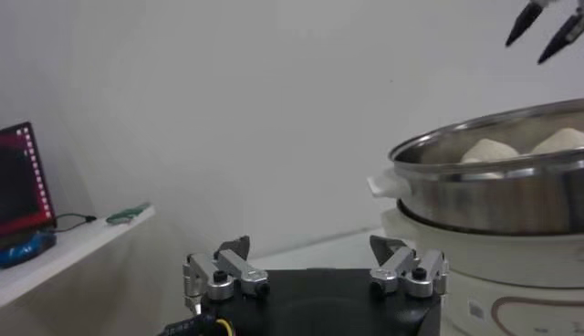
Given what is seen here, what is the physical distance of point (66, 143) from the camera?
0.750 meters

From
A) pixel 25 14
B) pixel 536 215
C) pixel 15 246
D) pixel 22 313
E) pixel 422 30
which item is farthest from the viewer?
pixel 22 313

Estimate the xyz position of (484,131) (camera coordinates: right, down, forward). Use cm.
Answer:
(30.8, -6.3, 48.2)

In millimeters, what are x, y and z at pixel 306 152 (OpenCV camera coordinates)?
(26, -42, 705)

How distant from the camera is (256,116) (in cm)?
69.8

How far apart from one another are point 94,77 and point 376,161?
0.701m

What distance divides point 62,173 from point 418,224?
2.800 feet

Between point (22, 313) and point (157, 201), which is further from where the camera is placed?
point (22, 313)

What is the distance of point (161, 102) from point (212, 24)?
0.216m

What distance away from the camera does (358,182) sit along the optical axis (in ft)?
2.324

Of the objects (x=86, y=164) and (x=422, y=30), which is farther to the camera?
(x=86, y=164)

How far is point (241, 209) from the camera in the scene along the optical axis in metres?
0.744

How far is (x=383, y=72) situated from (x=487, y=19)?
234mm

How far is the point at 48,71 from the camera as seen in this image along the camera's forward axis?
0.720m

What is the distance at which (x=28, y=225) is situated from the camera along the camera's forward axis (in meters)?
0.678

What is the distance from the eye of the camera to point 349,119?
682mm

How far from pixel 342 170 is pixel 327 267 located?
0.222 meters

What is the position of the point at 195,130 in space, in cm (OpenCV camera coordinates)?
(-23.7, -9.7, 71.7)

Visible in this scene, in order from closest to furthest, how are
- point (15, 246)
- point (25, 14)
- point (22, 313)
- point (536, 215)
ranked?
point (536, 215) → point (15, 246) → point (25, 14) → point (22, 313)

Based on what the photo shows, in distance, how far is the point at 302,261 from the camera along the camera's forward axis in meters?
0.657

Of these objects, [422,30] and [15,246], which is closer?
[15,246]

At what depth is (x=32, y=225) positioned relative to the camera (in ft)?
2.220

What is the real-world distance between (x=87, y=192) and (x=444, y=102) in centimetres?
90.0
